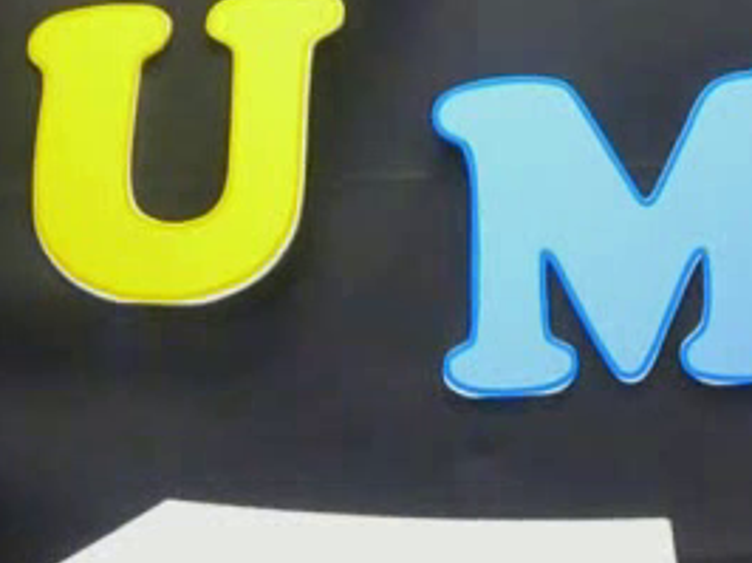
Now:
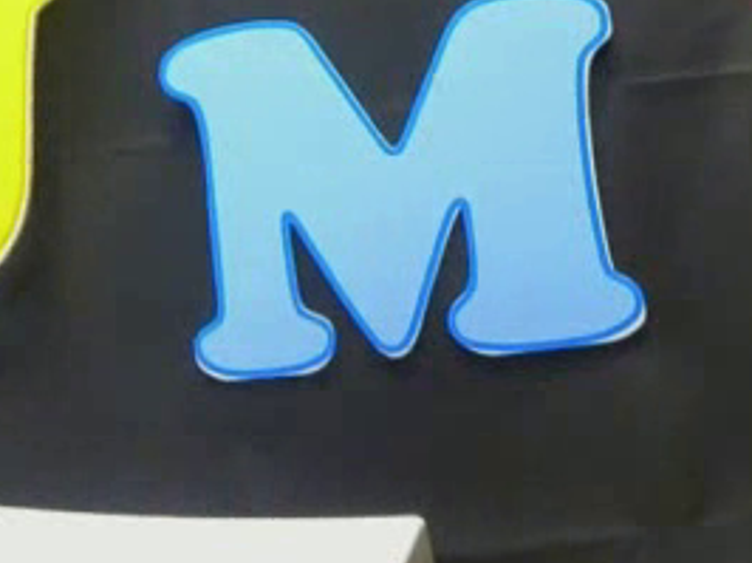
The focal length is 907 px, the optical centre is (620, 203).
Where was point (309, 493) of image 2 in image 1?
[536, 500]
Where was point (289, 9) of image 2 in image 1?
[555, 67]
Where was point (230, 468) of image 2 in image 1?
[460, 475]
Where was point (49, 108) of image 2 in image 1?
[319, 136]
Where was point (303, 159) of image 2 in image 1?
[564, 204]
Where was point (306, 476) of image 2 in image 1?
[534, 485]
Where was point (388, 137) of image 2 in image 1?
[642, 189]
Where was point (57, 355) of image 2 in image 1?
[298, 364]
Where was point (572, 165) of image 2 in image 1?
out of view
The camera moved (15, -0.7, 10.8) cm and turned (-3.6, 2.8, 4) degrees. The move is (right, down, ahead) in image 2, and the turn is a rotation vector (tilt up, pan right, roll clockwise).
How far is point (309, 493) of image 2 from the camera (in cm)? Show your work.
In image 1: (536, 500)
Lens distortion: too large to triangulate
Depth by eye: about 63.3 cm
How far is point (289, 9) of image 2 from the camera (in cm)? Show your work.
In image 1: (555, 67)
Lens distortion: too large to triangulate
Depth by eye: about 64.0 cm
